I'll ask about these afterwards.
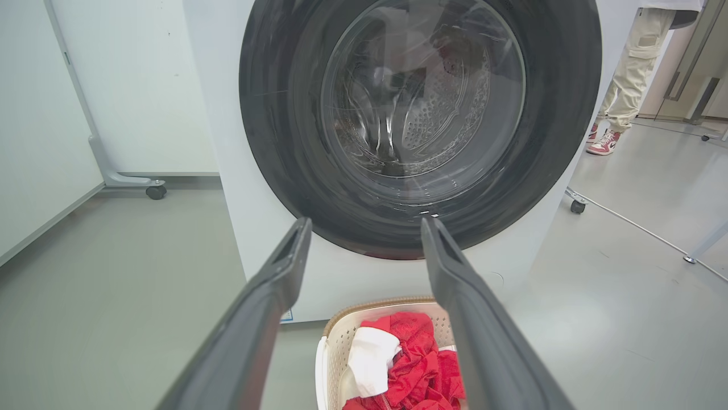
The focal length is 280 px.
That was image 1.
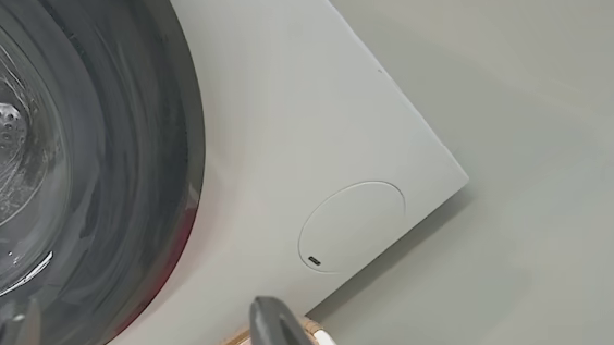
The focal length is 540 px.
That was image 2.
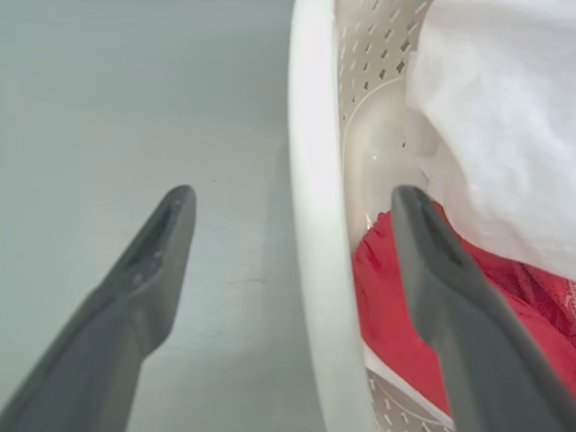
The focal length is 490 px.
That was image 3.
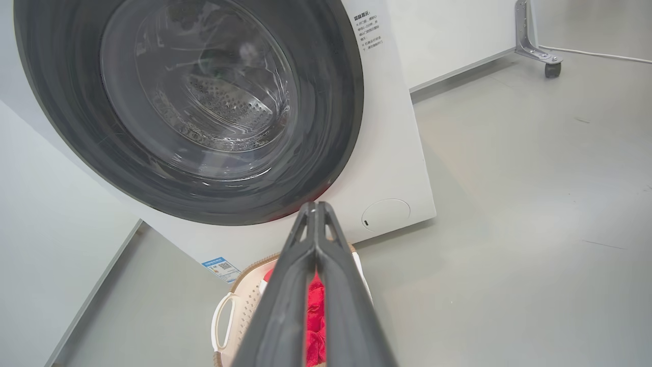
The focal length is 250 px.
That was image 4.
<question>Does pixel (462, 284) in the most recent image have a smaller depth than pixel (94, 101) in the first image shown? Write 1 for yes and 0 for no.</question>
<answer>1</answer>
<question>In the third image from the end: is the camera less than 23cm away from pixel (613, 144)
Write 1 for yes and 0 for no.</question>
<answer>0</answer>
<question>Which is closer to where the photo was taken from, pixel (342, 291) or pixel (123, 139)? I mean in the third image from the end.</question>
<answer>Pixel (123, 139).</answer>
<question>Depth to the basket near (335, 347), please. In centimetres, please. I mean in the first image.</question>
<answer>47.5cm.</answer>
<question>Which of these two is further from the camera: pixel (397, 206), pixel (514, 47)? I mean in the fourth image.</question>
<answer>Pixel (514, 47).</answer>
